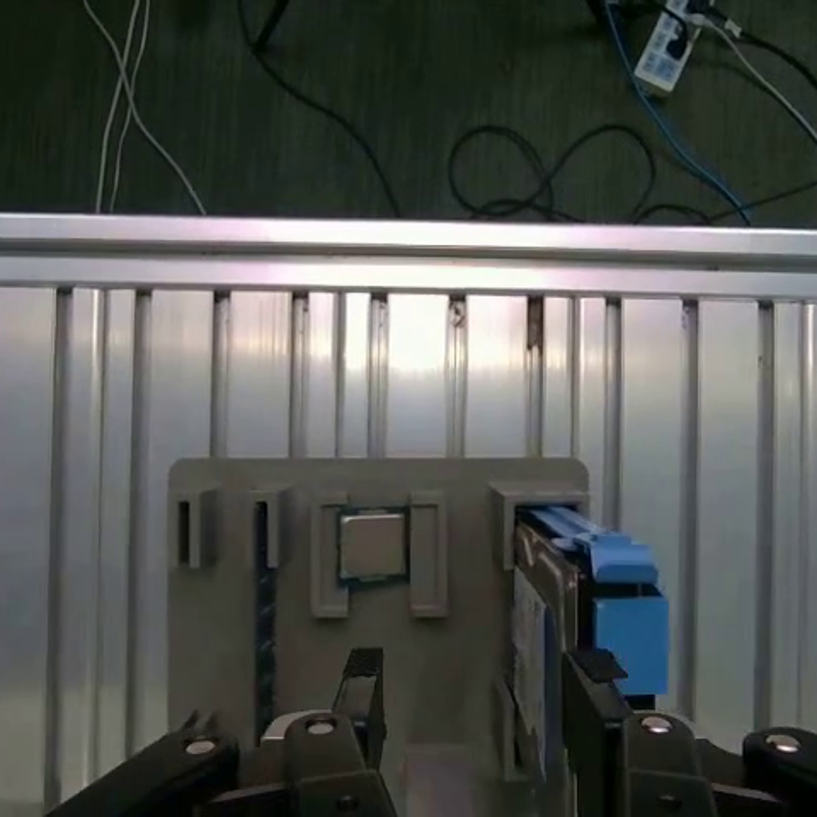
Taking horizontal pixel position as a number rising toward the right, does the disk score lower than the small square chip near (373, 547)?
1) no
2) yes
1
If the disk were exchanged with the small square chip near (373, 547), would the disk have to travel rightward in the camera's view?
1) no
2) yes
1
